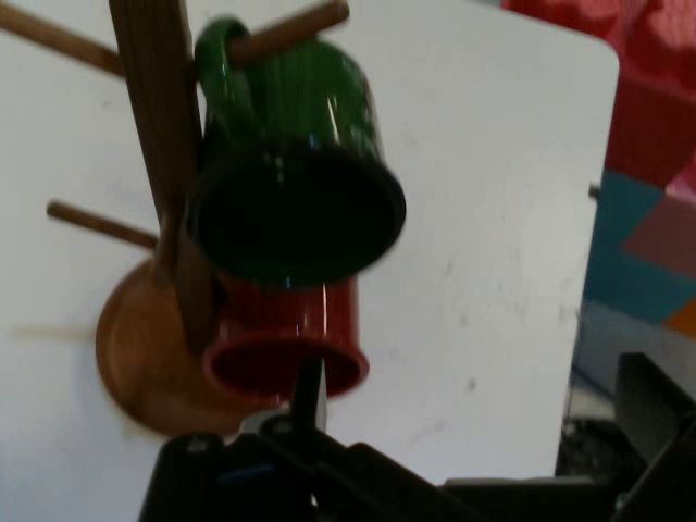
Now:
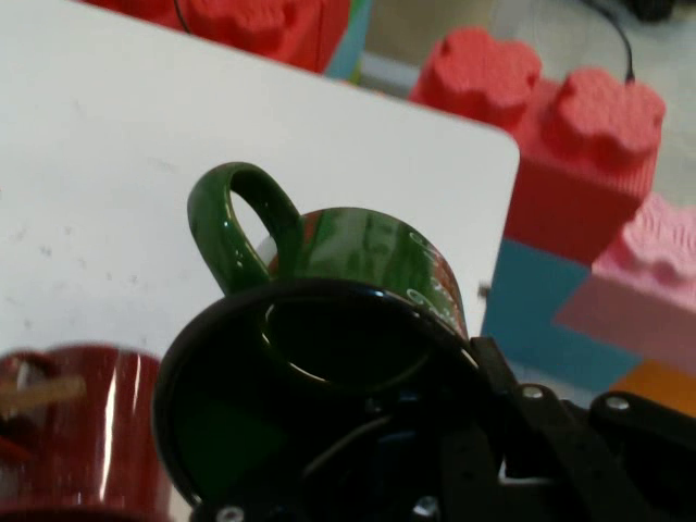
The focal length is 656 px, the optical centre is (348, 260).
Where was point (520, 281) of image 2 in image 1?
hidden
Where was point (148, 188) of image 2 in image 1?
hidden
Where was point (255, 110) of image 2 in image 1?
[369, 25]
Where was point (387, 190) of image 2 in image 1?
[498, 99]
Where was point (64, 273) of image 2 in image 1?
hidden
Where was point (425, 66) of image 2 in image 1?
out of view
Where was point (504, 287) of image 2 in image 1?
hidden
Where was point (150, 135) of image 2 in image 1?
hidden
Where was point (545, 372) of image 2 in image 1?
[604, 299]
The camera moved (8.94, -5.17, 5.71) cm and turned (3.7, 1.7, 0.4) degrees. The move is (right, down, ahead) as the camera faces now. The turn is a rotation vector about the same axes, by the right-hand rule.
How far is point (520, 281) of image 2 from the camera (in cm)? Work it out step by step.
Same point in image 1: hidden, so can't triangulate
Estimated depth ≈ 98.3 cm
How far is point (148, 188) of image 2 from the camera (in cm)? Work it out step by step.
Same point in image 1: hidden, so can't triangulate
Estimated depth ≈ 56.5 cm
